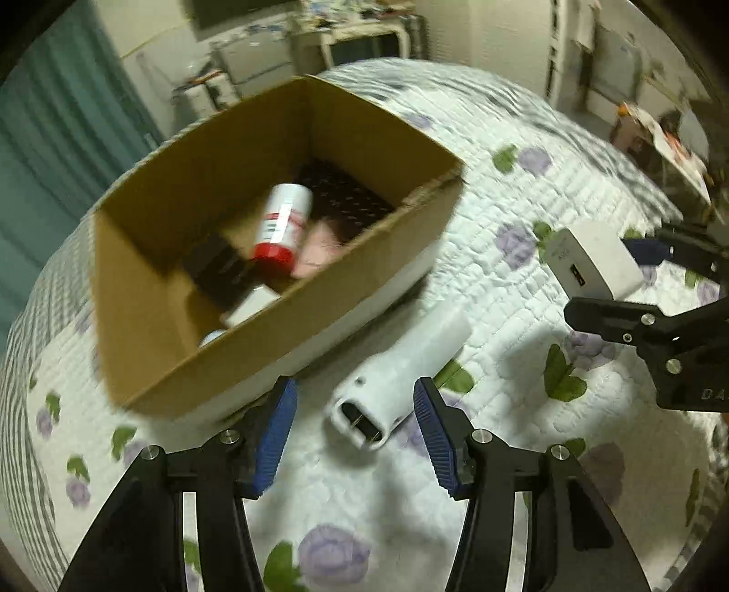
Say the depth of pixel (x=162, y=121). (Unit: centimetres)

125.7 centimetres.

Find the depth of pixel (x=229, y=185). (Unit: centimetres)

22.9 centimetres.

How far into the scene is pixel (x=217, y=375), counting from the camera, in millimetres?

118 millimetres.

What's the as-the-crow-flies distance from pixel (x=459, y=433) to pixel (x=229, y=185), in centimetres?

26.6 centimetres.

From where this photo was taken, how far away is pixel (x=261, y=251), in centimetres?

20.0 centimetres.

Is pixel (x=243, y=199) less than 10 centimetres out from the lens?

No.

